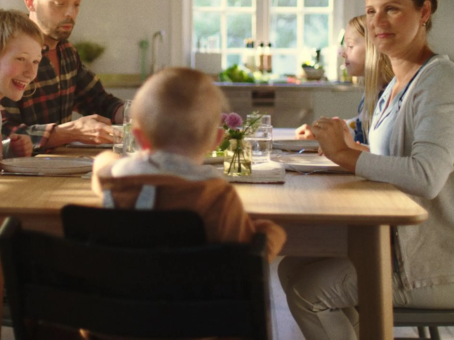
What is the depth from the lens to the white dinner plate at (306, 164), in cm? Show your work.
Edges: (273, 159), (349, 172)
True size across the line of sight ≈ 19.8 cm
Apparent size = √((349 − 273)² + (172 − 159)²) = 77 px
Focal length ≈ 840 px
Distance = focal length × true size / apparent size = 840 × 19.8 / 77 = 216.0 cm
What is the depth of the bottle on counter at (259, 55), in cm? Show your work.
Edges: (260, 41), (260, 71)
True size across the line of sight ≈ 21.1 cm
Apparent size = 71 − 41 = 30 px
Distance = focal length × true size / apparent size = 840 × 21.1 / 30 = 590.8 cm
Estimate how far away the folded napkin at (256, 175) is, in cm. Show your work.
Edges: (223, 172), (286, 172)
True size across the line of sight ≈ 14.7 cm
Apparent size = 286 − 223 = 63 px
Distance = focal length × true size / apparent size = 840 × 14.7 / 63 = 196.0 cm
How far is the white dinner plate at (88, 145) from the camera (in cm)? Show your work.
Edges: (67, 144), (113, 146)
True size across the line of sight ≈ 15.0 cm
Apparent size = √((113 − 67)² + (146 − 144)²) = 46 px
Distance = focal length × true size / apparent size = 840 × 15.0 / 46 = 273.9 cm
